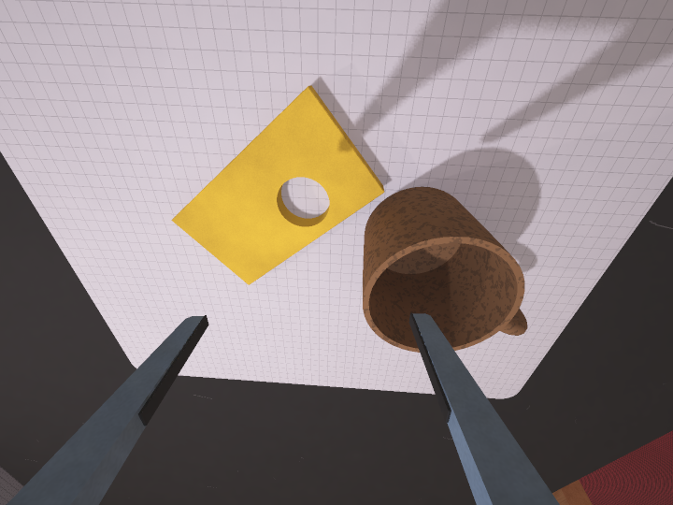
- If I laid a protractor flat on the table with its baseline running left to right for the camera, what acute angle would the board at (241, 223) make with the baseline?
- 38°
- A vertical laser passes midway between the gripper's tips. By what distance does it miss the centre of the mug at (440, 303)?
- 6.9 centimeters
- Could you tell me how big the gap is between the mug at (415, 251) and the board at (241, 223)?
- 0.8 centimeters
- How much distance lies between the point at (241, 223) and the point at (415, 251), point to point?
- 13.0 centimeters
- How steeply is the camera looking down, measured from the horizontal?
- 57°
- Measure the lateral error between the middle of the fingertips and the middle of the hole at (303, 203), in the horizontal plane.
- 1.9 centimeters
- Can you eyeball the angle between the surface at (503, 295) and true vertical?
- 2°
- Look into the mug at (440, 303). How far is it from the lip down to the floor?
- 7.1 centimeters
